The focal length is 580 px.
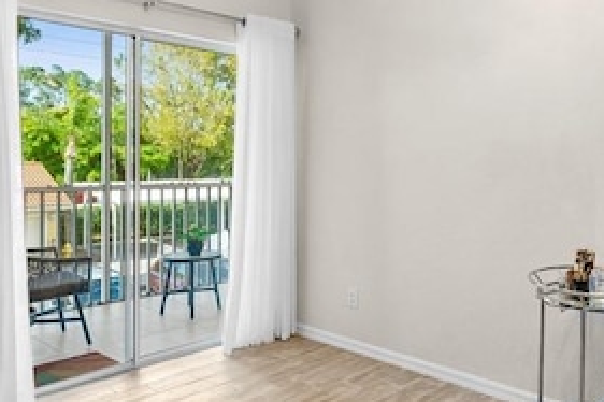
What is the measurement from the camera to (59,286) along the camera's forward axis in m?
3.52

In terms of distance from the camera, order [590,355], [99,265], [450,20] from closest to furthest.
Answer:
[590,355]
[450,20]
[99,265]

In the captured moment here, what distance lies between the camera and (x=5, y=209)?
291 centimetres

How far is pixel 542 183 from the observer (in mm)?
2732

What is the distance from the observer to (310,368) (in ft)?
11.6

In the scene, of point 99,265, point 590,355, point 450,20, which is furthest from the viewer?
point 99,265

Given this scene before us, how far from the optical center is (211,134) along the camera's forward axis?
3.99 m

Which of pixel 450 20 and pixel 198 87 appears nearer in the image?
pixel 450 20

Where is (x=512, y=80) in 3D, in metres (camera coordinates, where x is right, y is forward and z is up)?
(1.08, 2.81, 0.61)

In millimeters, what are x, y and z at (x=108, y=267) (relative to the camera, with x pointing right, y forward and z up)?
(-1096, 3672, -375)

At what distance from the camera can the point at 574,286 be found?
230 cm

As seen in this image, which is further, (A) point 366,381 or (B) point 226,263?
(B) point 226,263

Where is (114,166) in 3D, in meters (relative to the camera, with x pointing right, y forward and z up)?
(-1.04, 3.55, 0.21)

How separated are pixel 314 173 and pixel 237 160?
21.3 inches

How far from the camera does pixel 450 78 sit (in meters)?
3.11

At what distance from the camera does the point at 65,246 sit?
3.59m

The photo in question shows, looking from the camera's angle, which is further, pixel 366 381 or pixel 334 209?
pixel 334 209

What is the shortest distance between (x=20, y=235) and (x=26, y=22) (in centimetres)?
110

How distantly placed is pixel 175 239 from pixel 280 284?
775 millimetres

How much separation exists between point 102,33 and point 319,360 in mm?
2281

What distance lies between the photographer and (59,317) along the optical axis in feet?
12.3

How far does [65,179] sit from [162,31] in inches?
39.6

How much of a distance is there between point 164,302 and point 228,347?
650 mm
